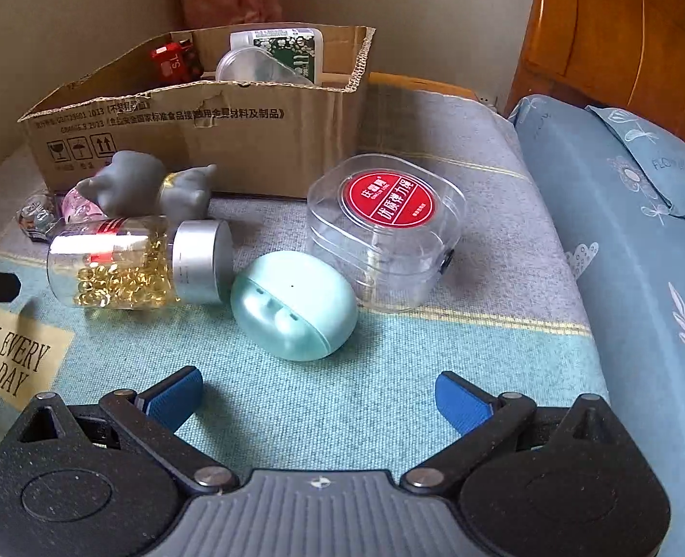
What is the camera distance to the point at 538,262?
0.210 metres

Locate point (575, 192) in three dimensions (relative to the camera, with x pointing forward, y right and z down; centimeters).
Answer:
(56.5, 44.5, -16.6)

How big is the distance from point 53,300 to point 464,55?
3.859 ft

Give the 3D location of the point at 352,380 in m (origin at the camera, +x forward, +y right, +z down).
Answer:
(0.153, 0.005, 0.045)

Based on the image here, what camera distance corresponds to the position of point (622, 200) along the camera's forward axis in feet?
1.641

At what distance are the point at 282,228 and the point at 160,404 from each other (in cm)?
13.7

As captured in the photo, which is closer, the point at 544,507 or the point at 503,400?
the point at 544,507

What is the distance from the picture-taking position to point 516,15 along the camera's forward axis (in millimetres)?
773

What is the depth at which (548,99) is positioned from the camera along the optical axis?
29.86 inches

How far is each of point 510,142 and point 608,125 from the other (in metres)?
0.687

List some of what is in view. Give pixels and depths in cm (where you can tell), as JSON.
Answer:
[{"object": "wooden headboard", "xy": [622, 40]}, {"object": "cardboard box", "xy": [216, 141], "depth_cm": 18.8}, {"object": "blue pillow", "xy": [666, 159]}, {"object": "mint oval case", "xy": [294, 306], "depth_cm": 14.9}, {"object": "red label", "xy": [390, 198], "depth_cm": 17.2}]

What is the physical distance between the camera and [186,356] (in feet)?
0.502

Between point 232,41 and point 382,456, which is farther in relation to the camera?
point 232,41

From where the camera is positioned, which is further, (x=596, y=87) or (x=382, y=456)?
(x=596, y=87)

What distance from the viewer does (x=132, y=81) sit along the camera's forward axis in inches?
11.53

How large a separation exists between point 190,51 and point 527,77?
88.1 cm

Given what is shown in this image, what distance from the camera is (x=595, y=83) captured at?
0.713m

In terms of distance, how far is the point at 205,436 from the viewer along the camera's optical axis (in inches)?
5.14
